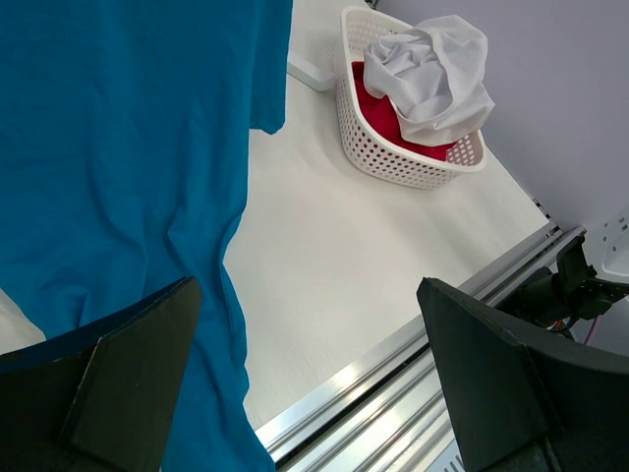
Say whether the point at (346, 89) sits closer to the lens than the point at (147, 81) does.
No.
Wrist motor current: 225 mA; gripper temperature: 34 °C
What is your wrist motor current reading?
225 mA
Who's closer to the camera, the point at (7, 270) or the point at (89, 331)? Reply in plain English.
The point at (89, 331), I think.
Does the point at (227, 30) or the point at (255, 276) sit farther from the camera? Reply in plain English.
The point at (255, 276) lies farther out.
Please tell me whether the t-shirt @ (109, 147) or the point at (140, 361) is farther from the camera. Reply in plain English.
That would be the t-shirt @ (109, 147).
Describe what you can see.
A blue cloth lies on a white table next to a white basket with white and red fabric in it, with metal rails along the table's edge and dark gripper jaws in the foreground.
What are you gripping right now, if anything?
Nothing that I can see.
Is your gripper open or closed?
The gripper is open, with its two jaws spread apart.
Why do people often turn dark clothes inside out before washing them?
It helps protect the outer side from fading and wear.
